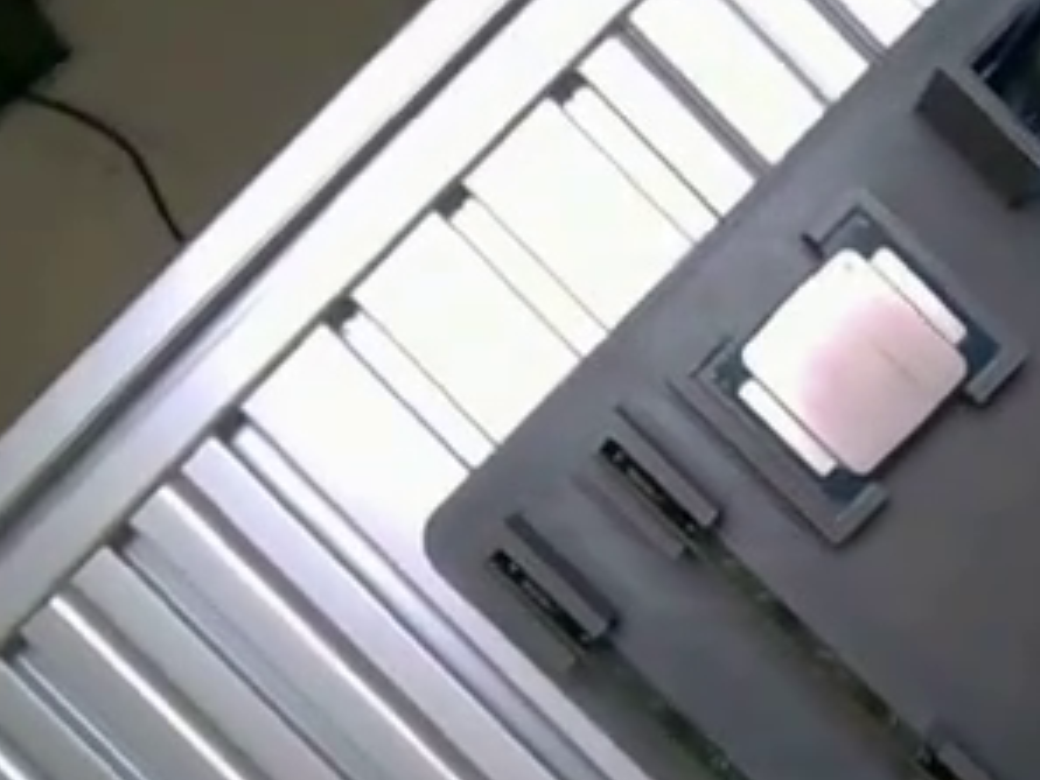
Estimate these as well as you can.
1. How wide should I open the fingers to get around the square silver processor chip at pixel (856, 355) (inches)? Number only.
2
